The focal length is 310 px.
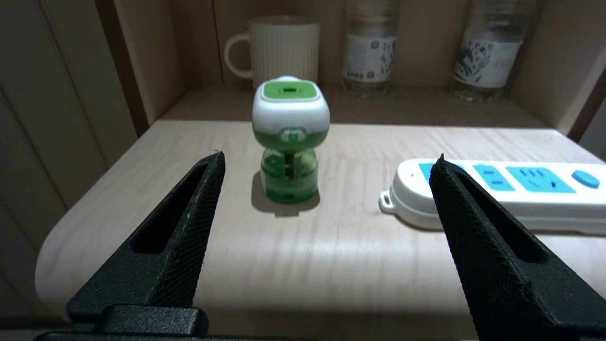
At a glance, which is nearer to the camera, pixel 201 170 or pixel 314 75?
pixel 201 170

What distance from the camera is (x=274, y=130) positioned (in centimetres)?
19.4

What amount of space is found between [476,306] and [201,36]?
1.546 feet

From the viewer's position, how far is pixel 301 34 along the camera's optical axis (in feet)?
1.212

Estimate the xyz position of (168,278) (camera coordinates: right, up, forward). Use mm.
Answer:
(-33, -25, 75)

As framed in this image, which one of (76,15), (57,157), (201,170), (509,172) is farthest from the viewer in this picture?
(57,157)

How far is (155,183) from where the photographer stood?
10.25 inches

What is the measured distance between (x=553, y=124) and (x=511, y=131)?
0.191ft

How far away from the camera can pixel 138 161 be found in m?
0.288

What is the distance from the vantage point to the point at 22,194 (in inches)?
27.84

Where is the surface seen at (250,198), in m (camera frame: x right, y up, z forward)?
(-0.043, -0.019, 0.246)

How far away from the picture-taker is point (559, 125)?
34.9 cm

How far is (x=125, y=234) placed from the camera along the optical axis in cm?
21.3

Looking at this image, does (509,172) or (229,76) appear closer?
(509,172)

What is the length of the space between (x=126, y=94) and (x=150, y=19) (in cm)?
9.1

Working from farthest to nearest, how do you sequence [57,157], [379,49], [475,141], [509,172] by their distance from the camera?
[57,157], [379,49], [475,141], [509,172]

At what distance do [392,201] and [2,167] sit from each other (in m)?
0.844

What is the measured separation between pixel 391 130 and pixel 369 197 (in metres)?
0.132

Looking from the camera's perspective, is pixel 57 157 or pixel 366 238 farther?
pixel 57 157

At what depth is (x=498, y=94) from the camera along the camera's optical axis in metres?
0.416

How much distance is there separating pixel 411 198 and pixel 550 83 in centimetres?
29.6

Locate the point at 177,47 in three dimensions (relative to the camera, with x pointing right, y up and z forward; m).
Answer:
(-0.173, 0.174, 0.418)

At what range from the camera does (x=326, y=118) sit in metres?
0.201
